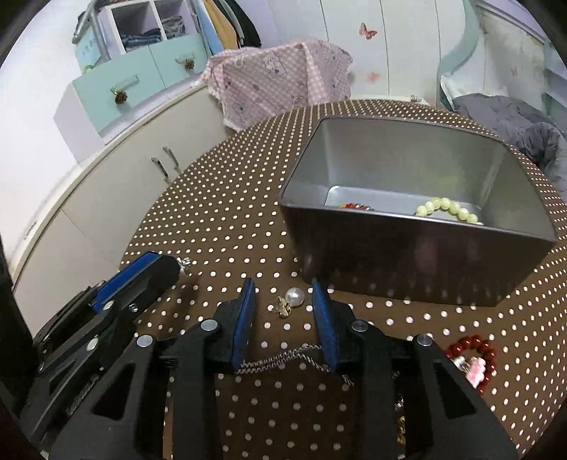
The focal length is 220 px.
point [209, 116] depth from viewpoint = 84 centimeters.
point [191, 148] depth estimate = 78 centimeters.
point [242, 96] depth (from camera) = 86 centimeters.
farther target (point [143, 246], point [150, 280]) = Point [143, 246].
point [242, 96]–point [143, 246] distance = 92 centimeters.
point [276, 338] observed depth = 12 centimeters.
depth to point [247, 96] = 85 centimeters.
estimated 3D distance, point [150, 280] to point [276, 338] = 8 centimeters.
